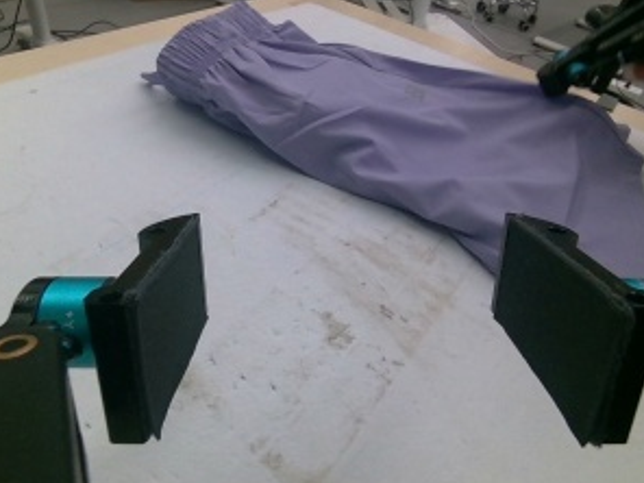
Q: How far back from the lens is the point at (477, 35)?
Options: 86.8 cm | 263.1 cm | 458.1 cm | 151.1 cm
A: 263.1 cm
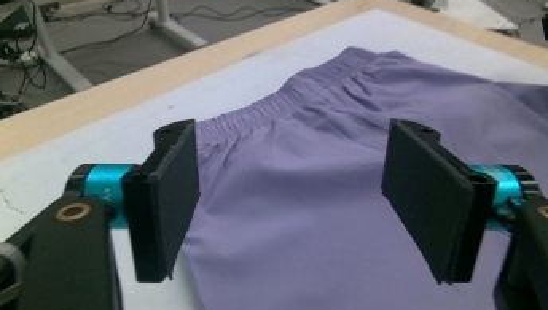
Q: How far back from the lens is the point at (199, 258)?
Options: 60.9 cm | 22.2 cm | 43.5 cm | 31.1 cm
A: 22.2 cm
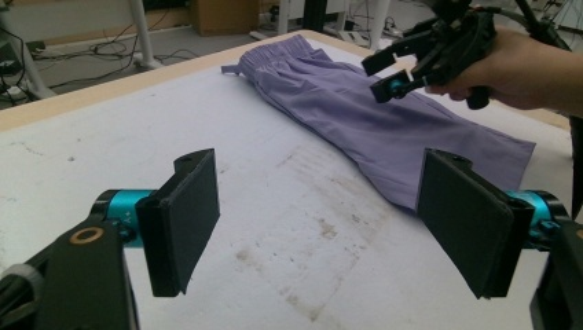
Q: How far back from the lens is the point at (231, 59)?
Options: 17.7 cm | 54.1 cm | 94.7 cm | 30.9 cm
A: 54.1 cm
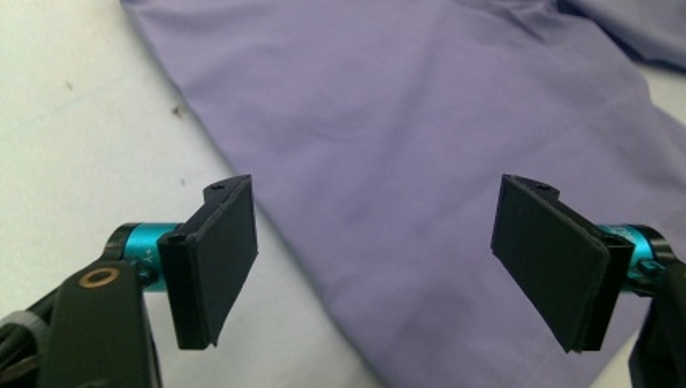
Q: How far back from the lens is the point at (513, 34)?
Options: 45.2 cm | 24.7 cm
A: 24.7 cm
